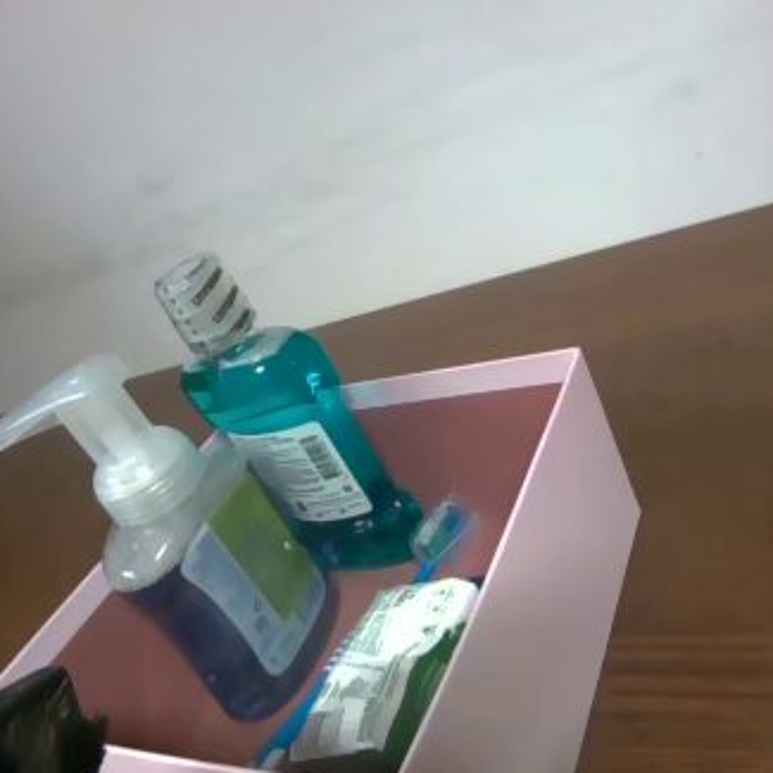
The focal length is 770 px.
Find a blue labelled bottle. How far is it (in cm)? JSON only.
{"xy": [260, 376], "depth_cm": 33.4}
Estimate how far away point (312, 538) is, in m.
0.391
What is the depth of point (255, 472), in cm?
37.1
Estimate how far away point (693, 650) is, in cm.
28.8
